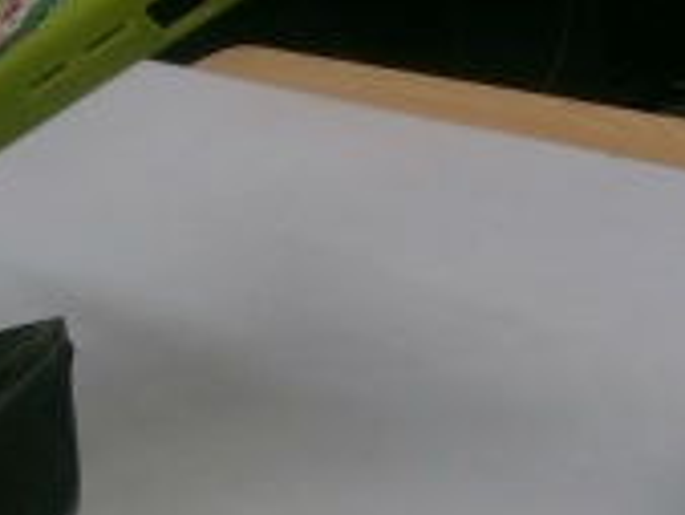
Give an estimate of the distance between the spot at pixel 395,50 and the spot at pixel 334,83. Use meters.
1.051 metres

Range to the spot at pixel 395,50 in meters?
1.659 metres

Between the spot at pixel 399,54 and the spot at pixel 26,395, what's closest to the camera?
The spot at pixel 26,395

How far do you reckon the spot at pixel 253,131 is from the spot at pixel 399,54 in meters?
1.150 metres

